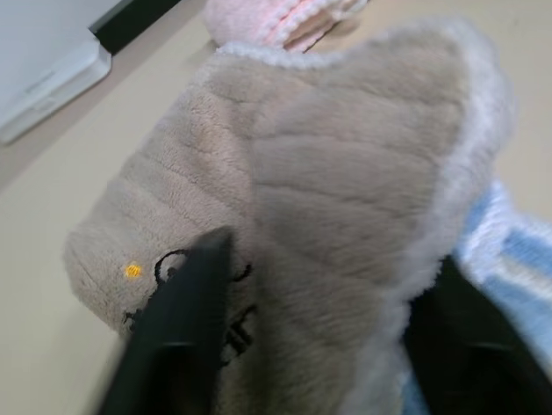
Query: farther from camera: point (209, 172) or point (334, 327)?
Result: Point (209, 172)
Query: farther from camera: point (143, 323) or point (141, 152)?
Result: Point (141, 152)
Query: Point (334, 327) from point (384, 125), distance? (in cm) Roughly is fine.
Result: Approx. 4cm
